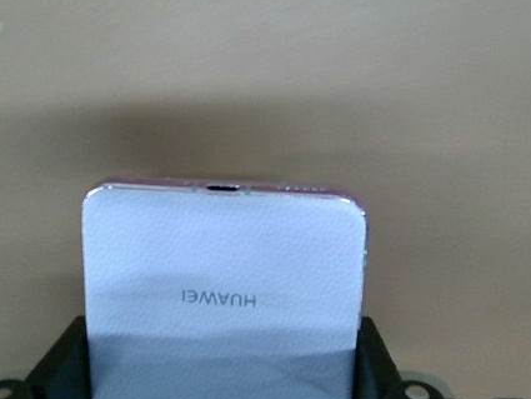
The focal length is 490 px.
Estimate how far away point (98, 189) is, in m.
0.127
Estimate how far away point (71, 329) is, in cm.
14.1
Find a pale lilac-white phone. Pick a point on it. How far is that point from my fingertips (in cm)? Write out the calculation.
Where the fingertips would meet: at (223, 333), depth: about 16.4 cm
Pale lilac-white phone: at (226, 285), depth: about 12.9 cm
Ahead = object depth - fingertip depth = 12.9 - 16.4 = -3.5 cm
Right of the fingertips: about 0.3 cm
Down from the fingertips: about -2.6 cm
Straight-line distance = sqrt(ahead^2 + right^2 + down^2) = sqrt((-3.5)^2 + 0.3^2 + (-2.6)^2) = 4.4 cm
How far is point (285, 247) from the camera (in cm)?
12.6
